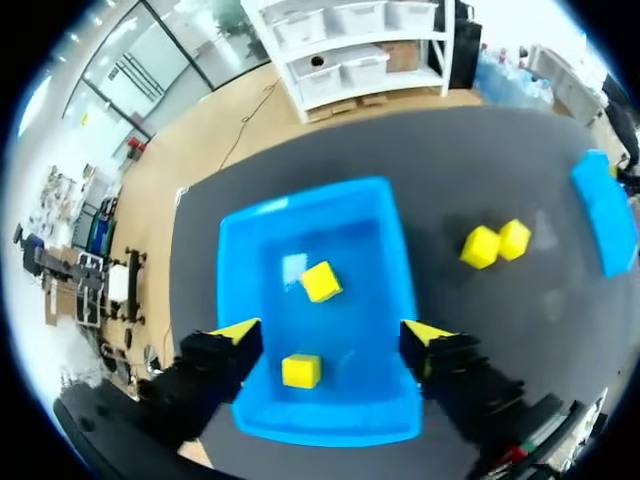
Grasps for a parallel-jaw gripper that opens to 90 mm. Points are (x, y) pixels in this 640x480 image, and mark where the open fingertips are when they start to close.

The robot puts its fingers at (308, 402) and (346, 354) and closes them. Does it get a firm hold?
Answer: No

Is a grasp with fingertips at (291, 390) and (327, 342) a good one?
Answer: Yes

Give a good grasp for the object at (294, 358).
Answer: [[300, 342], [313, 390]]

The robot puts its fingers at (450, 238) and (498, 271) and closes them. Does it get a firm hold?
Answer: Yes

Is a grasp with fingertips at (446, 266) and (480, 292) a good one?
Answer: No

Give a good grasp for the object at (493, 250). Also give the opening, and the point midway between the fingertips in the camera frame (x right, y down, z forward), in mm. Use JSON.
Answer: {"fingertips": [[458, 240], [495, 260]], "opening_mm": 55, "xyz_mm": [167, 7, 195]}

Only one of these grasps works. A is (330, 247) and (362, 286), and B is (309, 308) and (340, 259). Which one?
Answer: B

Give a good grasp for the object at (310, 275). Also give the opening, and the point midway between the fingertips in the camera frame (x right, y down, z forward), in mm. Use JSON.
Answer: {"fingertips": [[302, 294], [346, 273]], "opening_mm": 54, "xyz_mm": [-6, 43, 227]}

